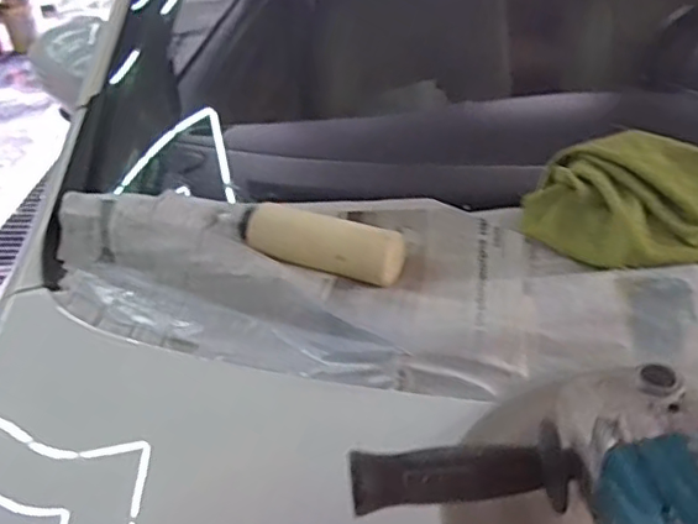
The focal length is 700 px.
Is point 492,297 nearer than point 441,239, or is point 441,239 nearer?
point 492,297

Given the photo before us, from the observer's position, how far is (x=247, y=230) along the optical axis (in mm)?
710

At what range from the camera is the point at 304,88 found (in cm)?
196.3

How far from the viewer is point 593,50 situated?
5.831ft

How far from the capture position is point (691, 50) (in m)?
1.118

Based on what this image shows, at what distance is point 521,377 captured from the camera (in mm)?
586

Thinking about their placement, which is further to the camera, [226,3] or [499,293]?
[226,3]

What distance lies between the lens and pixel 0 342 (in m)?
0.733

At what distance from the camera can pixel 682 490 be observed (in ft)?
1.098

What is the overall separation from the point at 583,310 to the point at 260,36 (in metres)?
1.494

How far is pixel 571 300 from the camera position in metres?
0.606

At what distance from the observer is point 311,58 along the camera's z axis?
1933mm

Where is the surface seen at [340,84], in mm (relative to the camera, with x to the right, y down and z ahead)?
(-23, -468, 1858)

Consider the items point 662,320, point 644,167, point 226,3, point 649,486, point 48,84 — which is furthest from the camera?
point 226,3

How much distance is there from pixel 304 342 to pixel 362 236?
113mm

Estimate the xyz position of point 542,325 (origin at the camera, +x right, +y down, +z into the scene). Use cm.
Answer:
(16.1, 5.3, 58.7)

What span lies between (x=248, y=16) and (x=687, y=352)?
1385 millimetres

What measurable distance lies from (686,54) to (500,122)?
1.020 feet

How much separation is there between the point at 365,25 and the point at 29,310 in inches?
52.21

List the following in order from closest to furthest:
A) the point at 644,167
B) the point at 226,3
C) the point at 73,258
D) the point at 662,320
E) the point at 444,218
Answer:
the point at 662,320 → the point at 644,167 → the point at 444,218 → the point at 73,258 → the point at 226,3

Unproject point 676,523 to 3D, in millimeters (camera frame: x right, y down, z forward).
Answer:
(152, 121, 329)

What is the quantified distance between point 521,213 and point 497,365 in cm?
16.8

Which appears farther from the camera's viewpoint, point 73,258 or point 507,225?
point 73,258
